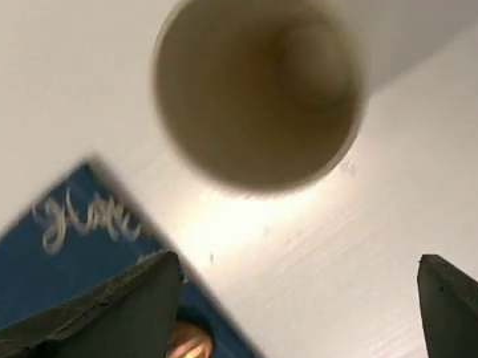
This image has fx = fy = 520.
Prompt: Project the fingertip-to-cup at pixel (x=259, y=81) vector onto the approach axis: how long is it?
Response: 162 mm

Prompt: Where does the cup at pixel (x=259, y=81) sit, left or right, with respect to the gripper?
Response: left

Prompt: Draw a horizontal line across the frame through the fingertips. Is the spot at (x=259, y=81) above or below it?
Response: above

